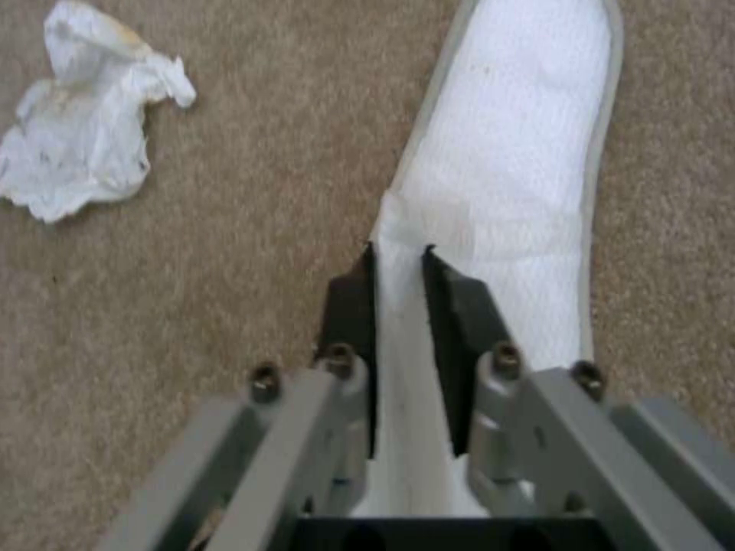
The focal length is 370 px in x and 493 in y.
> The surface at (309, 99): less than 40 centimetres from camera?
Yes.
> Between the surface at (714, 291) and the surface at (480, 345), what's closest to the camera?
The surface at (480, 345).
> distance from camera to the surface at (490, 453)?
Around 8.6 centimetres.
